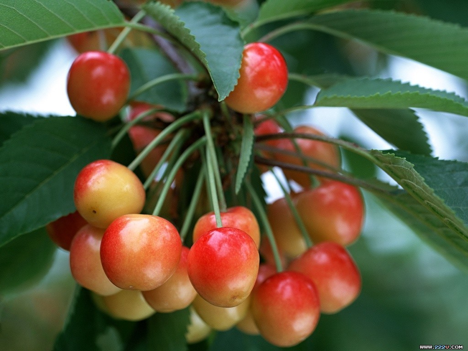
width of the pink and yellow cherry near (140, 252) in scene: 2 cm
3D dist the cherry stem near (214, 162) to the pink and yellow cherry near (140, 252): 4 cm
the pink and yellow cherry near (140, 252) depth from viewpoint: 21 cm
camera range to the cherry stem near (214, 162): 23 cm
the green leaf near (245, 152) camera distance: 23 cm
